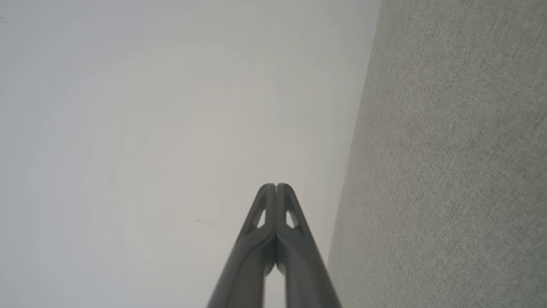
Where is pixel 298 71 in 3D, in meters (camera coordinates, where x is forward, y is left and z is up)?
(0.523, -0.047, 0.153)

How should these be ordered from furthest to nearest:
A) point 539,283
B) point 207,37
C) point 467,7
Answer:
point 207,37, point 467,7, point 539,283

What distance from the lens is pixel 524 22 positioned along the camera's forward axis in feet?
0.435

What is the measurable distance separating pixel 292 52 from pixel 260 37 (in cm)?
6.2

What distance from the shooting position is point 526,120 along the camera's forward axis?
0.131 metres

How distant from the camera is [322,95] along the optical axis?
1.780 feet

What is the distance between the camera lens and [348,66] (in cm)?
54.2

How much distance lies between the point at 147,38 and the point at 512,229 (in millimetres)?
527

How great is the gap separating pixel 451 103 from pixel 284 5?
0.391m

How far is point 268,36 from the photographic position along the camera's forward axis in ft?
1.641

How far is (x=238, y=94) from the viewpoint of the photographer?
522mm

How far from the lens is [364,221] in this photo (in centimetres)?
32.3

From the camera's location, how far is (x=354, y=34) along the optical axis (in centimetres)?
52.1

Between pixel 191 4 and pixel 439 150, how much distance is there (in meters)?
0.443

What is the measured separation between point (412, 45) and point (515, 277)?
18.2cm

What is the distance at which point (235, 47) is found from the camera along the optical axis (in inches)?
19.52

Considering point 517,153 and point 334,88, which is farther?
point 334,88

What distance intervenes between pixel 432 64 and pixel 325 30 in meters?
0.348

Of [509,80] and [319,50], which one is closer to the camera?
[509,80]

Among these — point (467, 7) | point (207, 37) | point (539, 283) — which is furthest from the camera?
point (207, 37)

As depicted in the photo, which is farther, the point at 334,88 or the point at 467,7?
the point at 334,88

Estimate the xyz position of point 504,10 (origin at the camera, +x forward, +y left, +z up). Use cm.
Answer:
(14.4, -12.1, 7.5)

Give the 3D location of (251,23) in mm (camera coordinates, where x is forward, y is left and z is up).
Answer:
(489, 38, 225)
